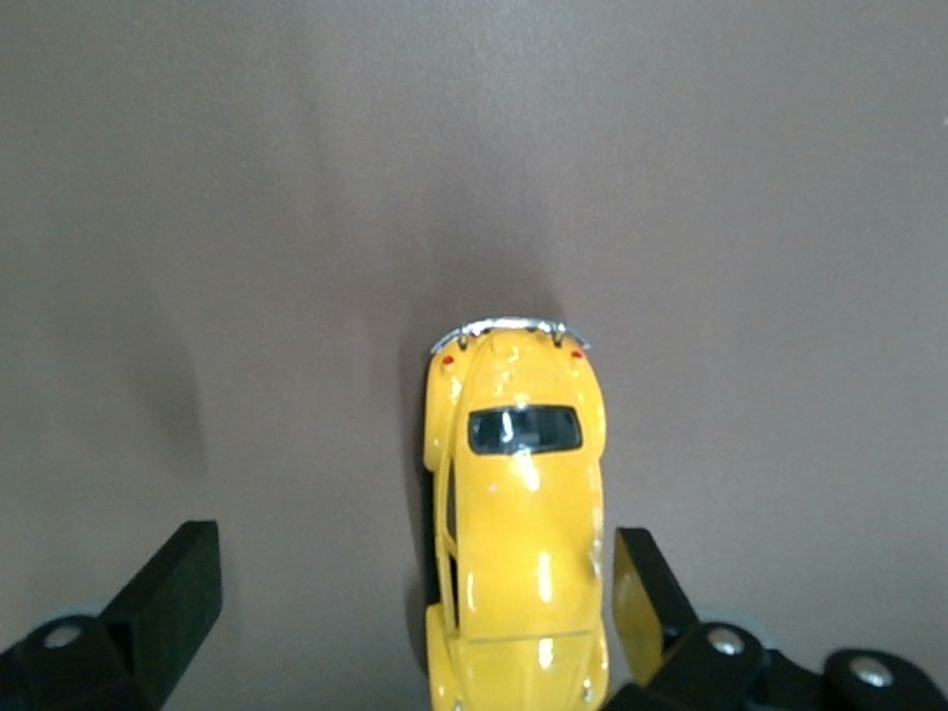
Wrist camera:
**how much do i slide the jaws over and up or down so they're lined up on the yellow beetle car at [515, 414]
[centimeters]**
2.2 centimeters to the right and 3.2 centimeters up should do it.

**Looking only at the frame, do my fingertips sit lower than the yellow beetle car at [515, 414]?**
Yes.

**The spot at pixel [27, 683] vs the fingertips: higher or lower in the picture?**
In the picture, the spot at pixel [27, 683] appears lower than the fingertips.

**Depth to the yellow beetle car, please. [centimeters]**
That's 15.9 centimeters.

